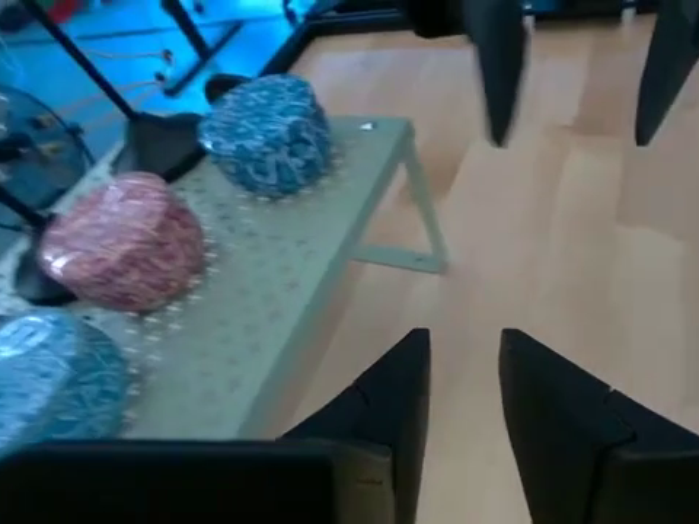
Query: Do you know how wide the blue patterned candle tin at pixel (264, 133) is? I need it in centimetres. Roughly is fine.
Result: 6 cm
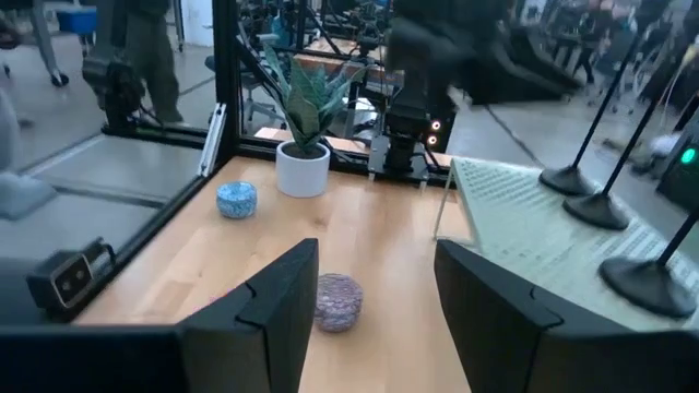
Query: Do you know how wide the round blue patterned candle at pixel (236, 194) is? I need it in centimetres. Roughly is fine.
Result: 6 cm
